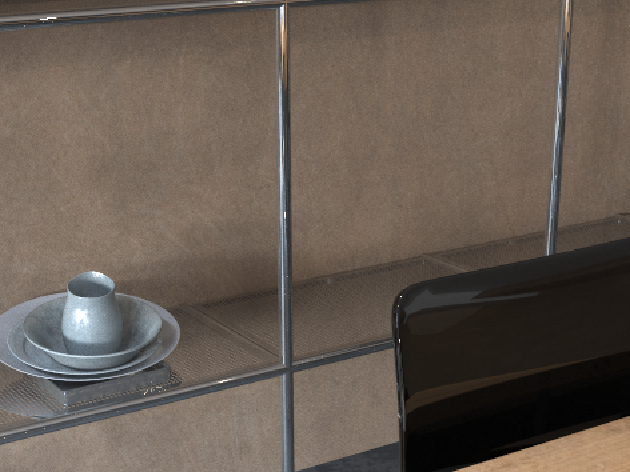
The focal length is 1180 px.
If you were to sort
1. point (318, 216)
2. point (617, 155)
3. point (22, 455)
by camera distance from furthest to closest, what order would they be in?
point (617, 155), point (318, 216), point (22, 455)

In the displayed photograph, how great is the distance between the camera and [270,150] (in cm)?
223

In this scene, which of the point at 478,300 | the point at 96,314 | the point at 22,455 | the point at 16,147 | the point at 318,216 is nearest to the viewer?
the point at 478,300

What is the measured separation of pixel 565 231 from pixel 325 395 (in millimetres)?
666

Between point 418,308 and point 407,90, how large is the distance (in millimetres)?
1431

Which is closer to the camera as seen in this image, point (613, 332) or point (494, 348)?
point (494, 348)

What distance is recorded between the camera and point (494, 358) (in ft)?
3.41

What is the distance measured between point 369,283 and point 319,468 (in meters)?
0.43

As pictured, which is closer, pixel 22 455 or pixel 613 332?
pixel 613 332

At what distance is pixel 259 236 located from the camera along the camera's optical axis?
2.27 meters

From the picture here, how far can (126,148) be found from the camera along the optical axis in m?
2.07

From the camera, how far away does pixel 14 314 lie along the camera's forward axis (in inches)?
77.3

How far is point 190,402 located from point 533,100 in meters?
0.98

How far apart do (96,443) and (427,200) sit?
0.84m

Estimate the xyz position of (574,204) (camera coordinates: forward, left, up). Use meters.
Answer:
(2.71, -0.58, 0.07)

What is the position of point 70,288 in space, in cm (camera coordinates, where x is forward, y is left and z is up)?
(182, 38, -8)

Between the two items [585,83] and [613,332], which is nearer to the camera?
[613,332]

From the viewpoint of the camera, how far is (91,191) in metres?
2.05

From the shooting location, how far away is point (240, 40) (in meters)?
2.15

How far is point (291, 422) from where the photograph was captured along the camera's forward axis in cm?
193

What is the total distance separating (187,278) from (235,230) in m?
0.13

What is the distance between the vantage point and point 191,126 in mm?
2132

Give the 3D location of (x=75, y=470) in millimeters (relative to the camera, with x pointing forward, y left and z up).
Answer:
(2152, 445, -435)
